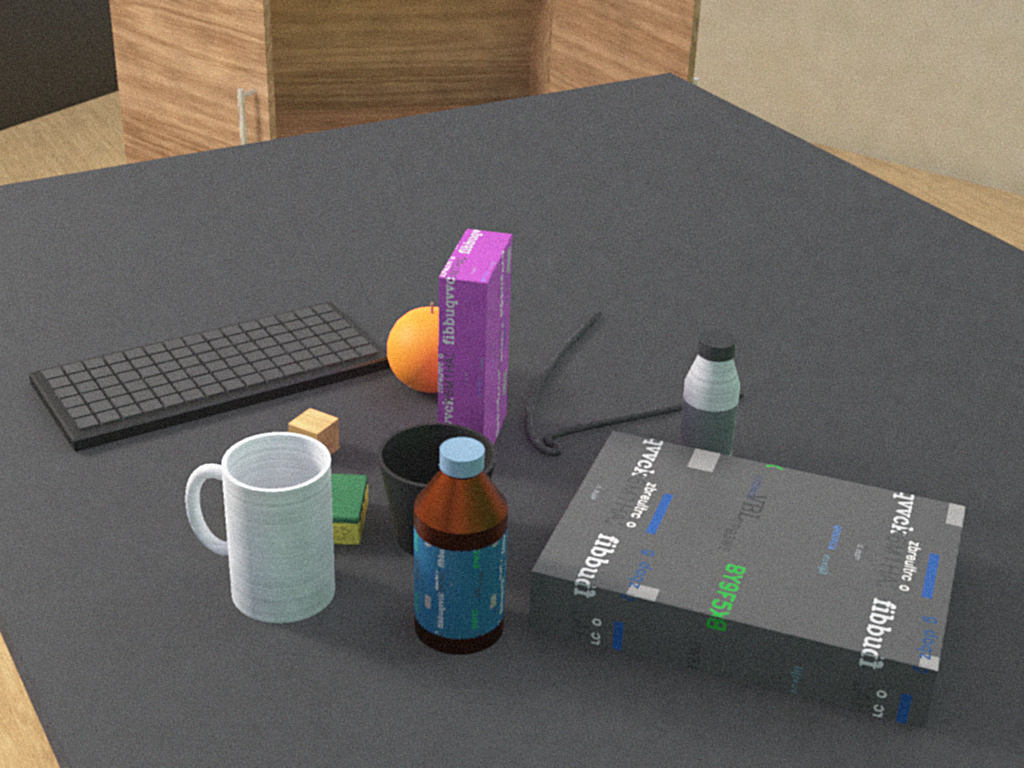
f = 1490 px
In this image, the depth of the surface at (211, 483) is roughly 123 cm.
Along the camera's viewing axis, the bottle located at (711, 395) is 119 cm out.
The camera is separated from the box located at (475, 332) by 119 cm.
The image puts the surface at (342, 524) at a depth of 115 cm.
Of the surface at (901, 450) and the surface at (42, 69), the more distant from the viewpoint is the surface at (42, 69).
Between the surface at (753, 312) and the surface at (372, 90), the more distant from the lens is the surface at (372, 90).
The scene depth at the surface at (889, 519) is 112 cm.
